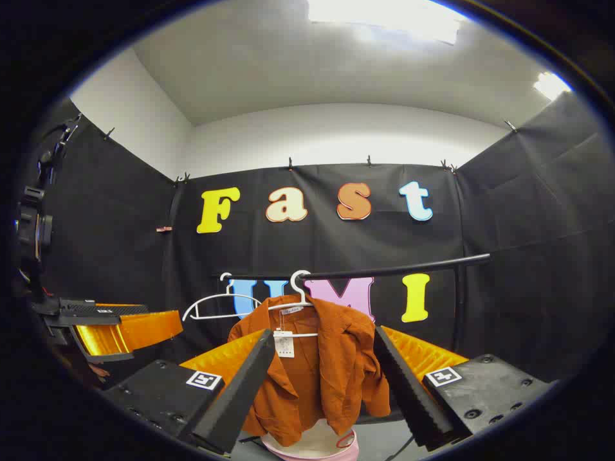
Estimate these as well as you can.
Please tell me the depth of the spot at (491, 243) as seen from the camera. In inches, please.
31.2
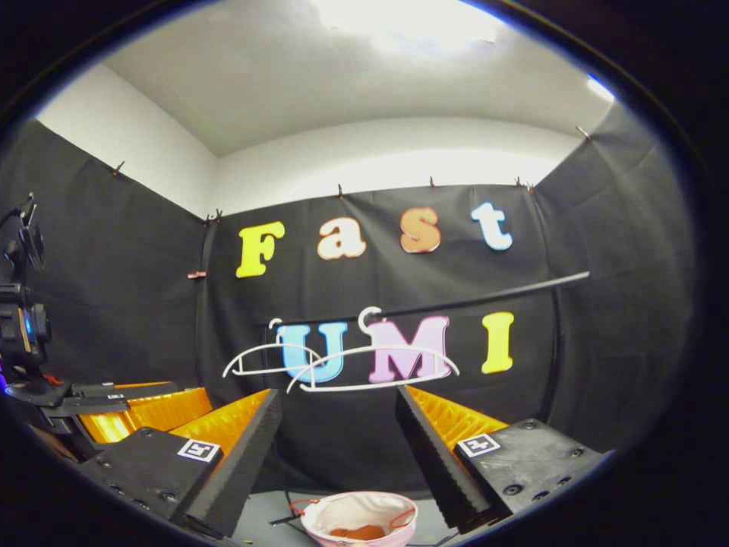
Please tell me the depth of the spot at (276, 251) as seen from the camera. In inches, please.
44.5
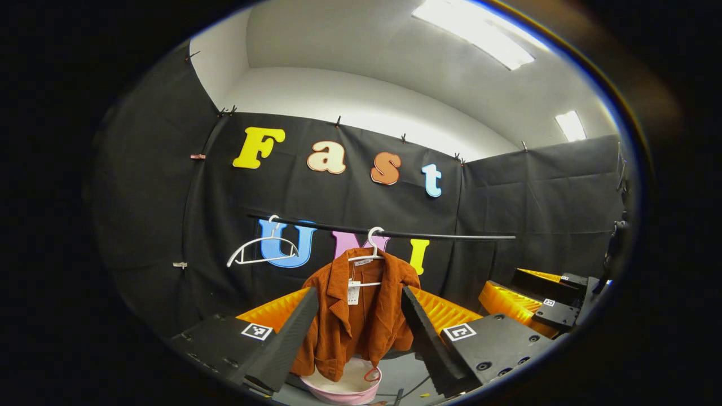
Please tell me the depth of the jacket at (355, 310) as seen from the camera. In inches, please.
18.6
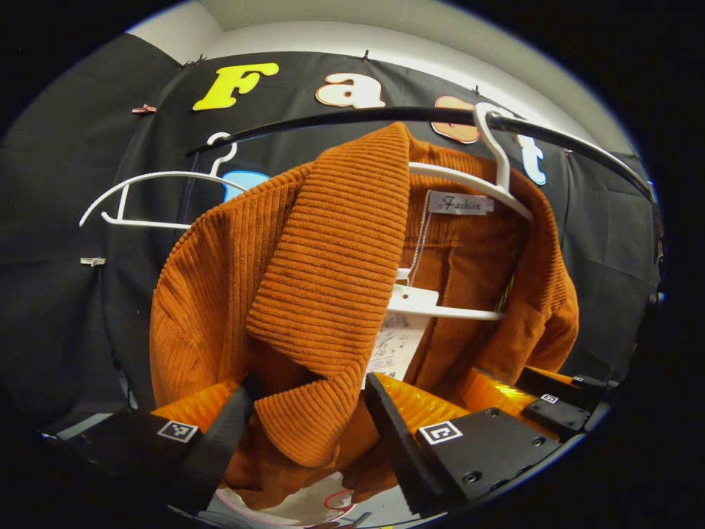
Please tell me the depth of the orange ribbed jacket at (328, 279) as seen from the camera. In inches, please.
3.5
